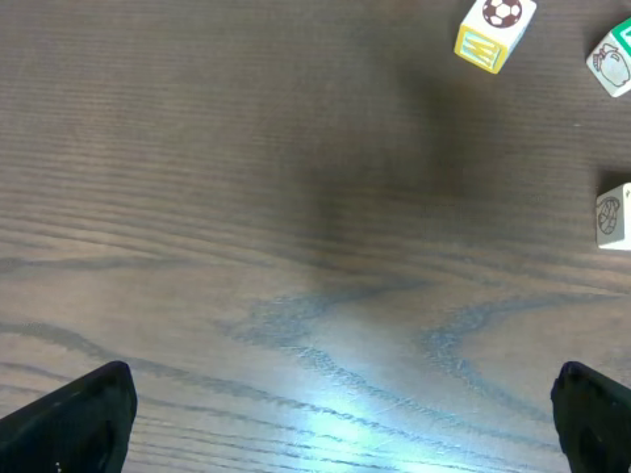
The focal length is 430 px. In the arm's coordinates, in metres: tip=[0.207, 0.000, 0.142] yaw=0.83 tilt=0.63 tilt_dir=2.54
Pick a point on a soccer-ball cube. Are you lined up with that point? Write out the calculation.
Soccer-ball cube: pixel (498, 19)
Going straight down, the gripper lands at: (364, 340)
Gap right in the image ≈ 0.075 m
Gap up in the image ≈ 0.173 m
Image right, in the arm's axes = (cos(yaw), sin(yaw)) = (cos(0.83), sin(0.83)) = (0.675, 0.738)
Image up, in the arm's axes = (-sin(yaw), cos(yaw)) = (-0.738, 0.675)
Move = gap right * image right + gap up * image up = 0.075 * (0.675, 0.738) + 0.173 * (-0.738, 0.675) = (-0.077, 0.172) m
Target = tip + move = (0.207, 0.000) + (-0.077, 0.172) = (0.130, 0.172) m
Length of the move = sqrt((-0.077)^2 + 0.172^2) = 0.188 m
Lined up (within 0.02 m)? 0.188 >= 0.02, so no
